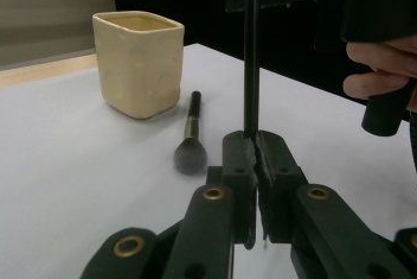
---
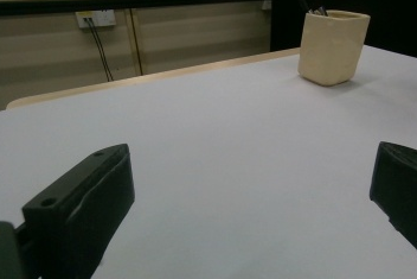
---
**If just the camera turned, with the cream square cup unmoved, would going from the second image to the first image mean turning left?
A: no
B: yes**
A

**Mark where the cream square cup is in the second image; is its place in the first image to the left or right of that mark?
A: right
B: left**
B

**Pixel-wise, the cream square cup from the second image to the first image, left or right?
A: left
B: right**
A

